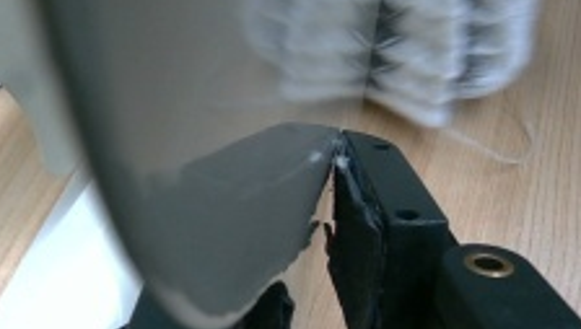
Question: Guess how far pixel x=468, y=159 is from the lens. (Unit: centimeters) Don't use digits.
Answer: Nineteen centimetres.

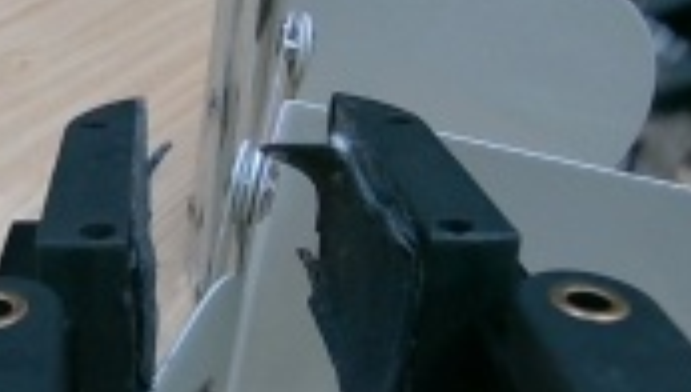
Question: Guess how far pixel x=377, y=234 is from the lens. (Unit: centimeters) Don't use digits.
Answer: Nine centimetres.

